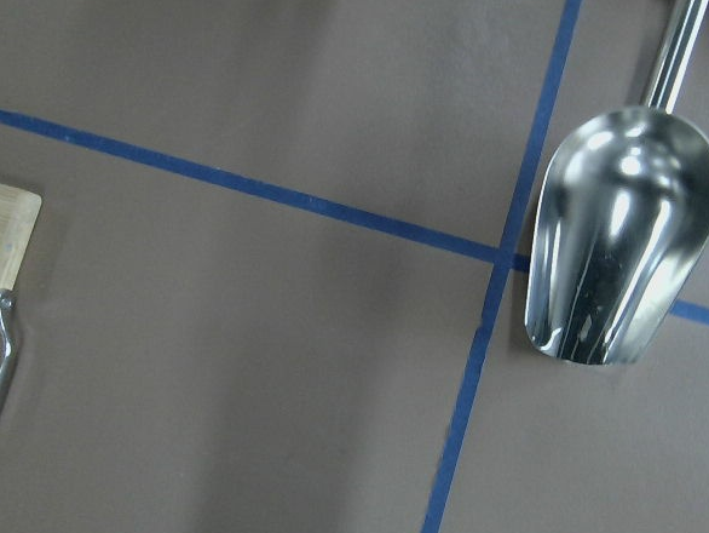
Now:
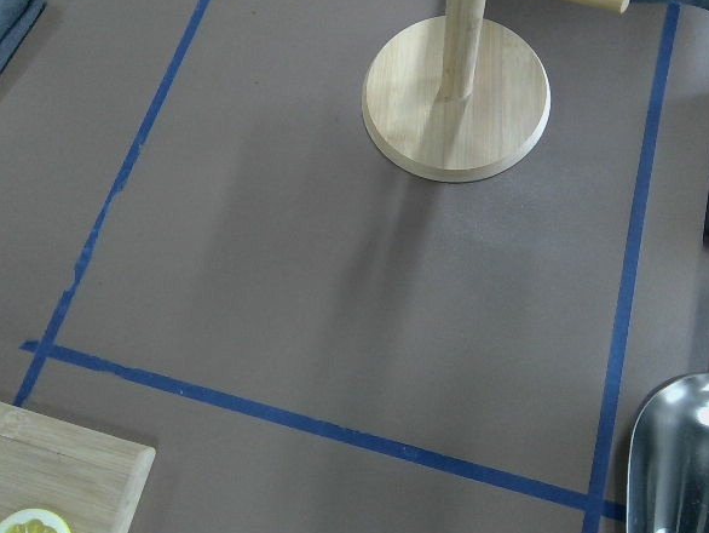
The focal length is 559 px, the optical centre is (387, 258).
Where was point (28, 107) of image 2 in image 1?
out of view
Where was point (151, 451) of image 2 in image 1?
[36, 198]
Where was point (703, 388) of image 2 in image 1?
[628, 132]
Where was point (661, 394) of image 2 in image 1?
[578, 137]
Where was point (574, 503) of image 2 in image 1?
[483, 255]
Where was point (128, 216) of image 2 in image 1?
out of view
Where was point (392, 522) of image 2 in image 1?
[294, 271]
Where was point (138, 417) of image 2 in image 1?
[21, 163]
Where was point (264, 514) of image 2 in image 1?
[160, 261]
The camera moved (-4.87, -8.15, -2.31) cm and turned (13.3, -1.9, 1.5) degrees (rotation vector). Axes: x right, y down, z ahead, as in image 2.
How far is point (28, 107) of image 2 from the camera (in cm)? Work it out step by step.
Same point in image 1: out of view, so can't triangulate
Estimated depth ≈ 48.1 cm
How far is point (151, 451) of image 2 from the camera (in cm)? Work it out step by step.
Same point in image 1: (36, 198)
Lens distortion: small
Without the rotation = (36, 198) rotated by (-13.3, 1.9, -1.5) degrees = (60, 337)
Shift in y = 337 - 451 = -114 px
Pixels from centre = 337 - 258 = 79 px
Depth = (focal length · move down - pixels from centre · move ahead) / shift = (559 · (-8.15) - 79 · (-2.31)) / (-114) = (-4555.85 - (-182.49)) / (-114) = -4373.36 / (-114) = 38.4 cm
